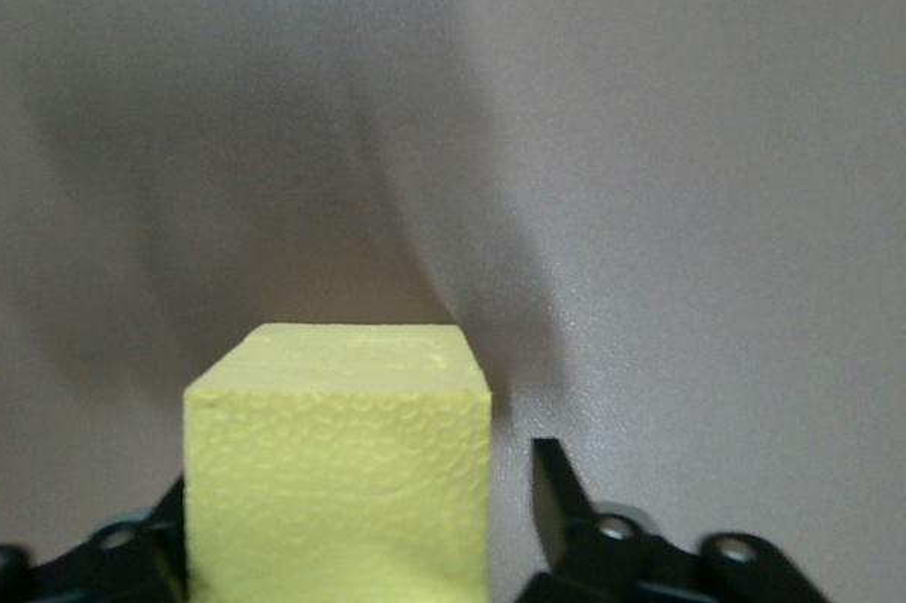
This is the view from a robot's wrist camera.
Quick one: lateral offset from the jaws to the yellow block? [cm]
left 0.5 centimetres

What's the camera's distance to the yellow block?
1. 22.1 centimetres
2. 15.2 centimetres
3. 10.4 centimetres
3. 10.4 centimetres

